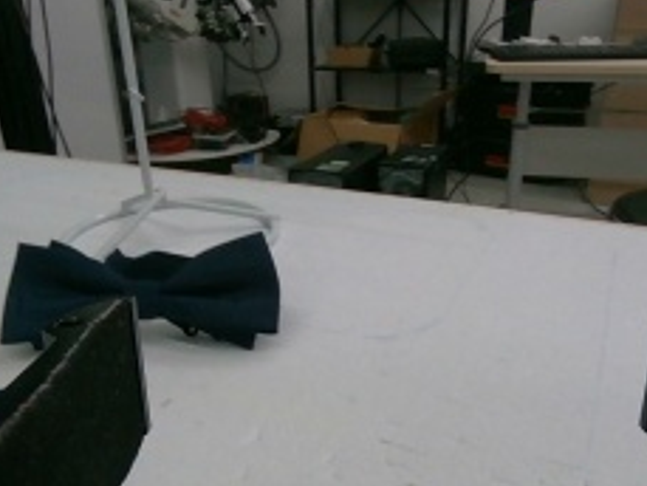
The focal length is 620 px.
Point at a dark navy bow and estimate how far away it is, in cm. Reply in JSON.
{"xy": [213, 292], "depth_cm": 27.2}
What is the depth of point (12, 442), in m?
0.063
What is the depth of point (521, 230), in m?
0.396
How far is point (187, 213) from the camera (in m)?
0.443
